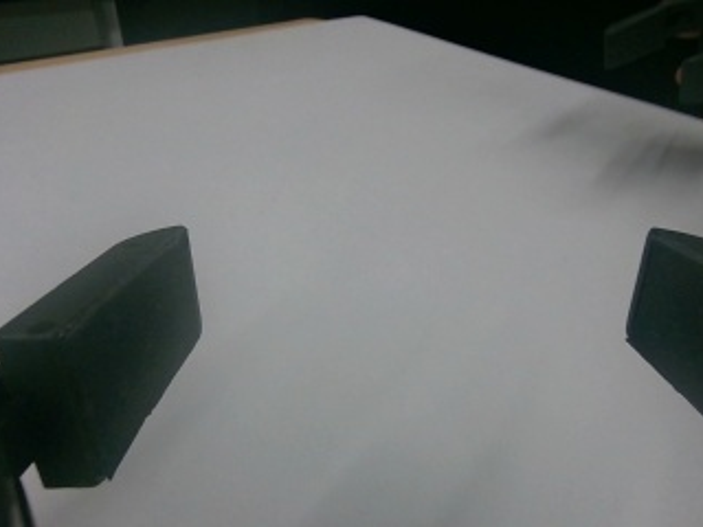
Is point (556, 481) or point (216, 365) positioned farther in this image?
point (216, 365)

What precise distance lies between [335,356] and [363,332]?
16 mm

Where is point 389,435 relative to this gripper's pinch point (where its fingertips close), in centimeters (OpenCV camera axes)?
(-0.5, 5.1, 3.5)

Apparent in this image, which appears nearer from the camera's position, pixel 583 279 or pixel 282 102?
pixel 583 279

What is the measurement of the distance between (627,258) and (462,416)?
139 millimetres

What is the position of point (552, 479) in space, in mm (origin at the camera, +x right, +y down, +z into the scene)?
(60, 65, 138)

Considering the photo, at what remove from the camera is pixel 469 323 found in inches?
7.32

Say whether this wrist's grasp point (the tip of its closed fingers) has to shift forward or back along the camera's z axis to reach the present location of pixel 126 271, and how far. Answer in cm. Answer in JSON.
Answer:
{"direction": "back", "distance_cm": 3.7}

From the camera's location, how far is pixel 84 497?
0.417ft

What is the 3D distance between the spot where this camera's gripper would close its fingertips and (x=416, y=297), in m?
0.086

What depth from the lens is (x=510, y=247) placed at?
23.0 centimetres

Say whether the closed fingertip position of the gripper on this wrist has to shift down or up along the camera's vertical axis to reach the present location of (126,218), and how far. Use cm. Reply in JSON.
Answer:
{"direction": "up", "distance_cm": 2.2}

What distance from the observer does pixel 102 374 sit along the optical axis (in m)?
0.066

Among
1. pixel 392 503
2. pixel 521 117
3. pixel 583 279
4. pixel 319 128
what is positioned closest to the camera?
pixel 392 503

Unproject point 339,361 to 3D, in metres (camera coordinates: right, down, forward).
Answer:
(-0.004, 0.034, 0.167)

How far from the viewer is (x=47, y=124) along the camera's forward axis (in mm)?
286

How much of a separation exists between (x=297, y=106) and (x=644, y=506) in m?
0.303

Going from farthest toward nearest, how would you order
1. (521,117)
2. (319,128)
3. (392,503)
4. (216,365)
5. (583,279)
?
1. (521,117)
2. (319,128)
3. (583,279)
4. (216,365)
5. (392,503)

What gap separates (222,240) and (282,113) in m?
0.147

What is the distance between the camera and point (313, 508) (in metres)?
0.128

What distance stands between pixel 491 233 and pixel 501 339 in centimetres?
7.3

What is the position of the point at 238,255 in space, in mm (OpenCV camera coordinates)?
(-48, -3, 207)

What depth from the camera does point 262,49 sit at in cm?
43.7

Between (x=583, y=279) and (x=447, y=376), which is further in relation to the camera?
(x=583, y=279)

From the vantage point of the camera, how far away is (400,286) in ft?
0.656

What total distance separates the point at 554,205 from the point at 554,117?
0.150 meters

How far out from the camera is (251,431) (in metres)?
0.144
